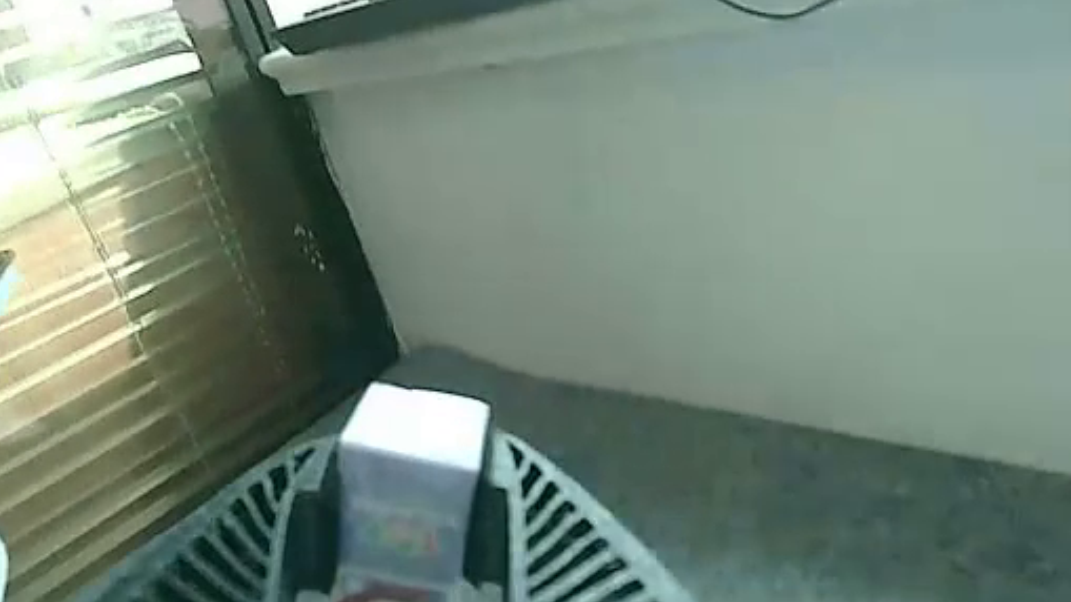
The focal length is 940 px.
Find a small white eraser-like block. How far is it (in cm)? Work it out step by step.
Pixel: (394, 567)
Edge pixels: (333, 583), (458, 600)
Size in the image = sqrt((458 - 333)^2 + (600 - 583)^2) = 126 px
True size ≈ 1.6 cm
Depth = focal length * true size / size in the image = 940 * 1.6 / 126 = 11.9 cm
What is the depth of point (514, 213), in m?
0.655
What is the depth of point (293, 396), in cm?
79.8
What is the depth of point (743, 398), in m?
0.597
